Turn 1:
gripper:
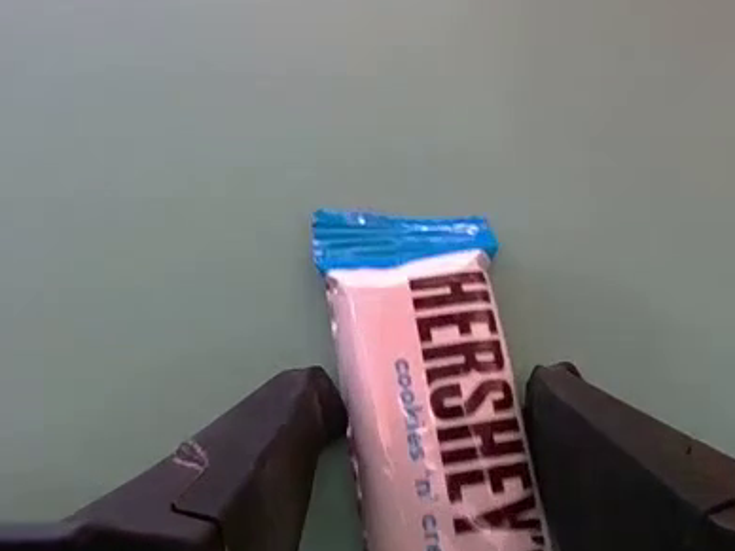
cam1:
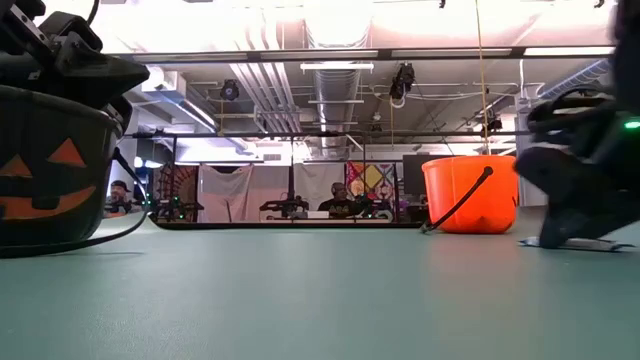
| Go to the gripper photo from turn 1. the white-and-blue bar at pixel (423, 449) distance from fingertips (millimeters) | 11 |
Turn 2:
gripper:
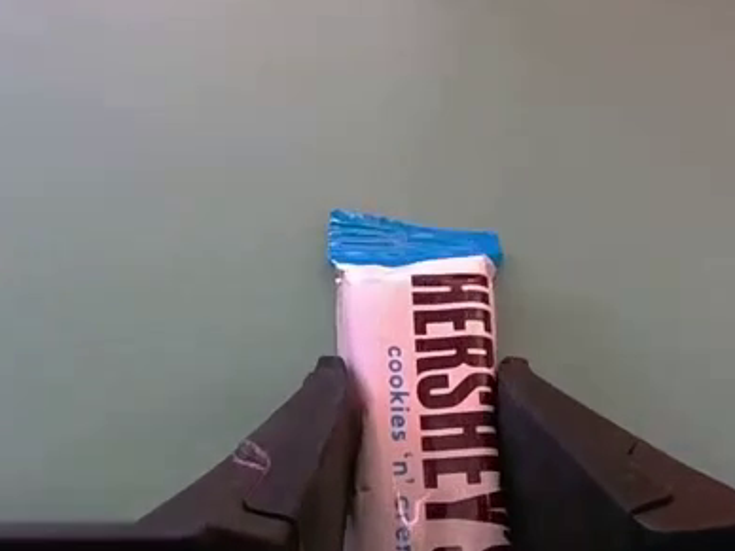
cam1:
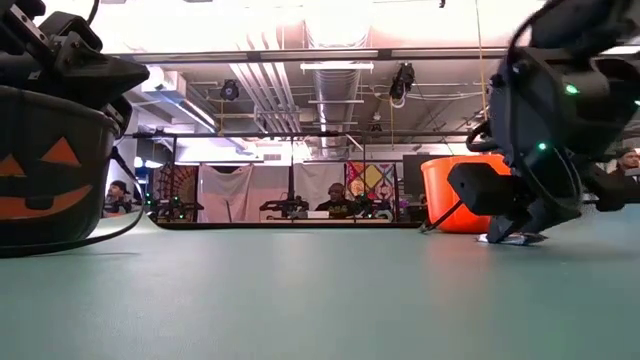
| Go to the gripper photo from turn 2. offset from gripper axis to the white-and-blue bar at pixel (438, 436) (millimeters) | 1 right, then 5 down |
